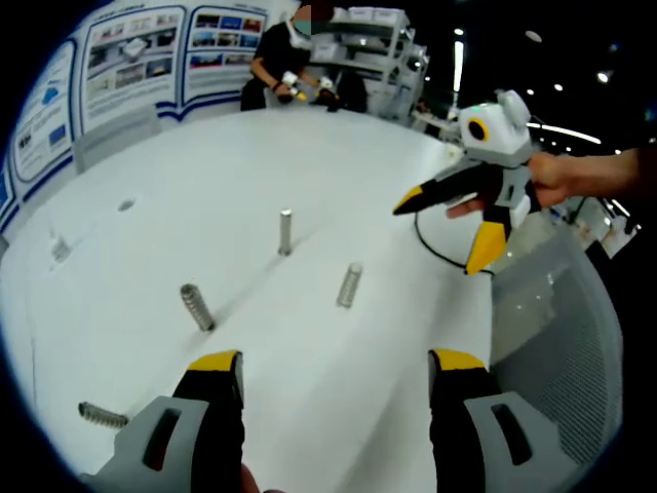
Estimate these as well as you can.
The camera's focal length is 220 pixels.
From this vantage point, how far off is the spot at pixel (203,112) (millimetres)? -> 1592 millimeters
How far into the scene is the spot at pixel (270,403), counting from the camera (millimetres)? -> 133 millimeters
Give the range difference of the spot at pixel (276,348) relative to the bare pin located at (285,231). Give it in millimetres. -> -57 millimeters
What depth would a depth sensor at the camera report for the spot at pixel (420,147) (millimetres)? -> 880 millimeters
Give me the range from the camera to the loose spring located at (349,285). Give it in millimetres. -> 227 millimeters
